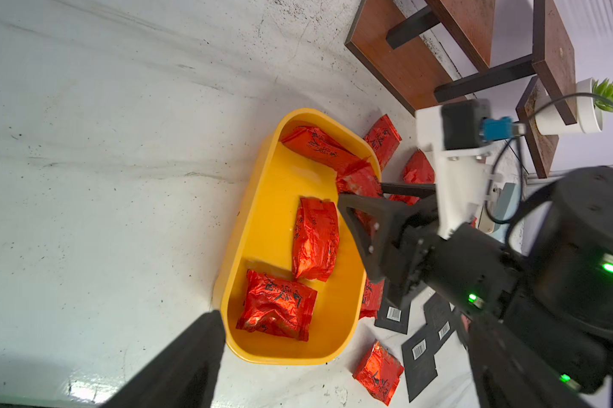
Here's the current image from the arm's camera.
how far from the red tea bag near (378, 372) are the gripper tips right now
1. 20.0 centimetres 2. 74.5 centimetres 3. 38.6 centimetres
3
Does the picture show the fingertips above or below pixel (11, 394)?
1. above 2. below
1
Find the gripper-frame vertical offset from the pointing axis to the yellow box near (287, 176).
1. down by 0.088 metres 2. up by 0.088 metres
1
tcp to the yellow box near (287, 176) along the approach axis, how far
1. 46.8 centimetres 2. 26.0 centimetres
2
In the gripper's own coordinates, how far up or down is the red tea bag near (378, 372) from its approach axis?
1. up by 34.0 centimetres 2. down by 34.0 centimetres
2
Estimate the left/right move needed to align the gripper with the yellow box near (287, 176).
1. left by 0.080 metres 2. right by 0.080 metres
1
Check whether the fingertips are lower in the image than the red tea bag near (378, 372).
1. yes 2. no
2
